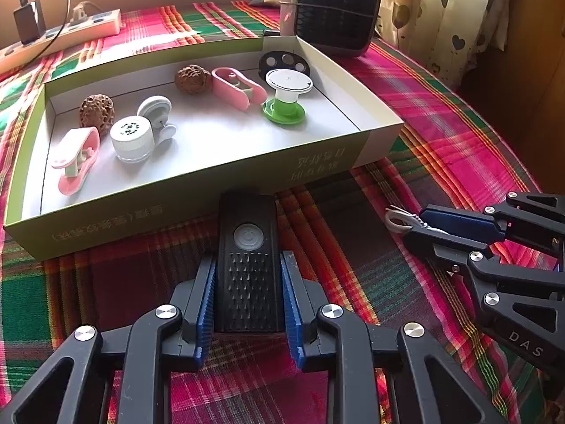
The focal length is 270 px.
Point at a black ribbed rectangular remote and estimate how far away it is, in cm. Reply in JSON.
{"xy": [248, 264], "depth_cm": 11.4}
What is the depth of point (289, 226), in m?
0.146
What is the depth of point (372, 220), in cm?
15.2
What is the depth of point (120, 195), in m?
0.106
